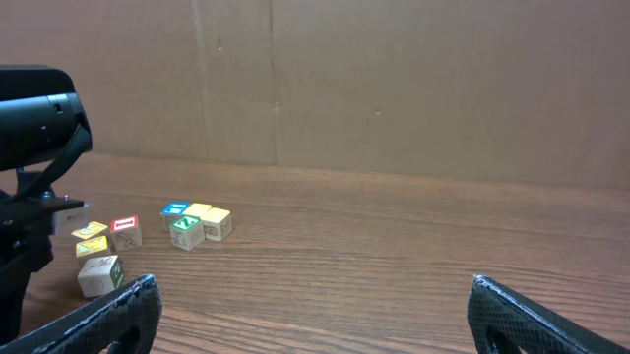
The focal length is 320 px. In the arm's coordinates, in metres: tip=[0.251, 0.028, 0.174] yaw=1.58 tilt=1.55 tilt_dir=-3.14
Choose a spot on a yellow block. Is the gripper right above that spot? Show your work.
Yellow block: pixel (94, 245)
Spot straight below the gripper: below the picture
Offset right in the picture ≈ -0.251 m
Offset up in the picture ≈ 0.223 m
Picture right, in the arm's axes = (cos(yaw), sin(yaw)) = (cos(1.58), sin(1.58)) = (-0.009, 1.000)
Picture up, in the arm's axes = (-sin(yaw), cos(yaw)) = (-1.000, -0.009)
Move = offset right × picture right + offset up × picture up = -0.251 × (-0.009, 1.000) + 0.223 × (-1.000, -0.009) = (-0.221, -0.253) m
Goal = tip + move = (0.251, 0.028) + (-0.221, -0.253) = (0.030, -0.225) m
Distance to move = √((-0.221)² + (-0.253)²) = 0.336 m
Lined up (within 0.02 m)? 0.336 ≥ 0.02, so no
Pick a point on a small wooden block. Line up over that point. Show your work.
Small wooden block: pixel (187, 237)
Spot straight below the gripper: below the picture
Offset right in the picture ≈ -0.156 m
Offset up in the picture ≈ 0.254 m
Picture right, in the arm's axes = (cos(yaw), sin(yaw)) = (cos(1.58), sin(1.58)) = (-0.009, 1.000)
Picture up, in the arm's axes = (-sin(yaw), cos(yaw)) = (-1.000, -0.009)
Move = offset right × picture right + offset up × picture up = -0.156 × (-0.009, 1.000) + 0.254 × (-1.000, -0.009) = (-0.253, -0.158) m
Goal = tip + move = (0.251, 0.028) + (-0.253, -0.158) = (-0.002, -0.130) m
Distance to move = √((-0.253)² + (-0.158)²) = 0.298 m
Lined up to begin with (within 0.02 m)? 0.298 ≥ 0.02, so no
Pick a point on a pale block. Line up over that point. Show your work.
Pale block: pixel (125, 226)
Spot straight below the gripper: below the picture
Offset right in the picture ≈ -0.235 m
Offset up in the picture ≈ 0.260 m
Picture right, in the arm's axes = (cos(yaw), sin(yaw)) = (cos(1.58), sin(1.58)) = (-0.009, 1.000)
Picture up, in the arm's axes = (-sin(yaw), cos(yaw)) = (-1.000, -0.009)
Move = offset right × picture right + offset up × picture up = -0.235 × (-0.009, 1.000) + 0.260 × (-1.000, -0.009) = (-0.258, -0.237) m
Goal = tip + move = (0.251, 0.028) + (-0.258, -0.237) = (-0.007, -0.209) m
Distance to move = √((-0.258)² + (-0.237)²) = 0.350 m
Lined up to begin with (within 0.02 m)? 0.350 ≥ 0.02, so no
